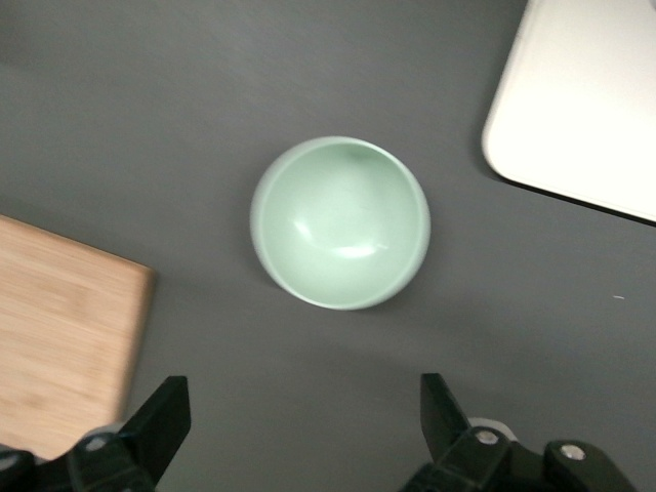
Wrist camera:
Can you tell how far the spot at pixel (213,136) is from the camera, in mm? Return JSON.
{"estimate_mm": 363}

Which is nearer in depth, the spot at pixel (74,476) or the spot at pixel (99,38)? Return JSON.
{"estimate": "spot at pixel (74,476)"}

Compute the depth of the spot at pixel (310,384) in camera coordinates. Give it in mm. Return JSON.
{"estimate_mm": 397}

